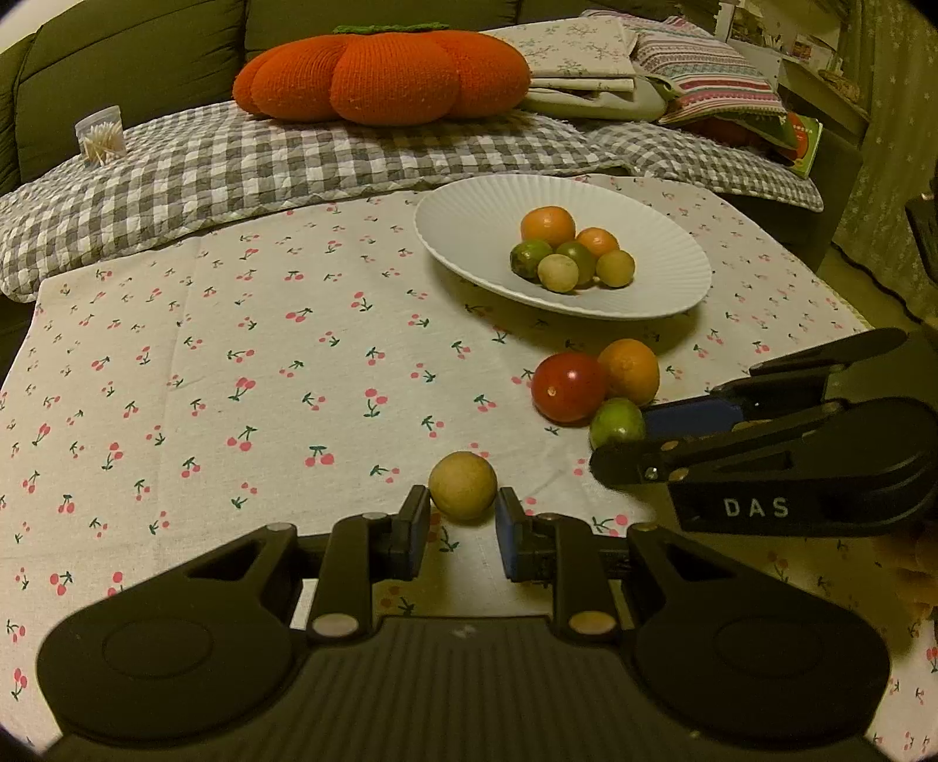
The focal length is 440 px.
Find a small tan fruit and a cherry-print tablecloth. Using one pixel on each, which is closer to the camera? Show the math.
Small tan fruit: at (462, 494), depth ~ 15.3 cm
Cherry-print tablecloth: at (247, 364), depth ~ 23.0 cm
Depths: 15.3 < 23.0
Closer to the camera: small tan fruit
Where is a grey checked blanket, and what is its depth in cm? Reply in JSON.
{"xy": [247, 170], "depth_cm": 33.4}
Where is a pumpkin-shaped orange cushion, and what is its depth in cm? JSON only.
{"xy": [381, 77], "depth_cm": 32.4}
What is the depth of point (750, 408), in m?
0.163
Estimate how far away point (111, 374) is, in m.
0.216
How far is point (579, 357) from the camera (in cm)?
20.6
